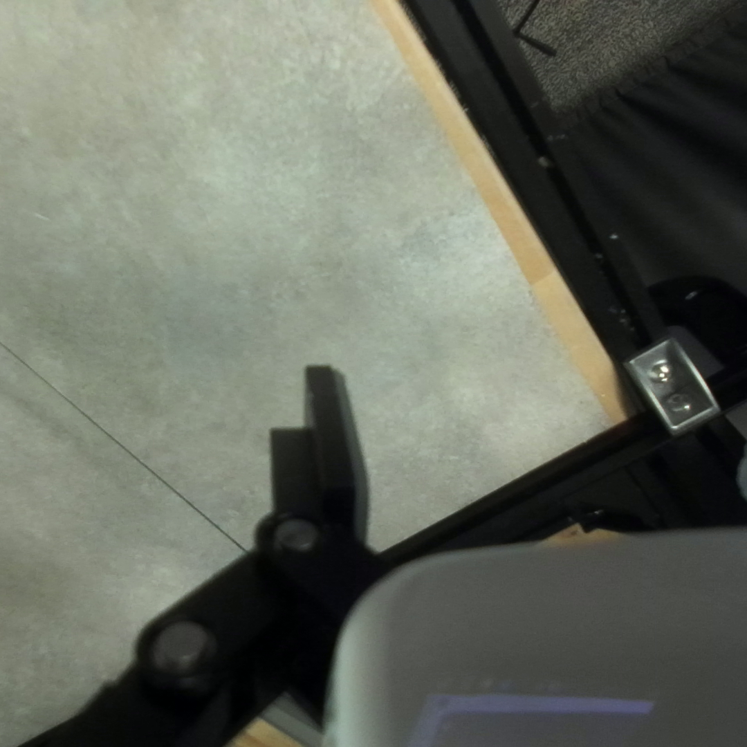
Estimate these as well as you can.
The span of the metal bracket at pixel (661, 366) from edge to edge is 2 cm.
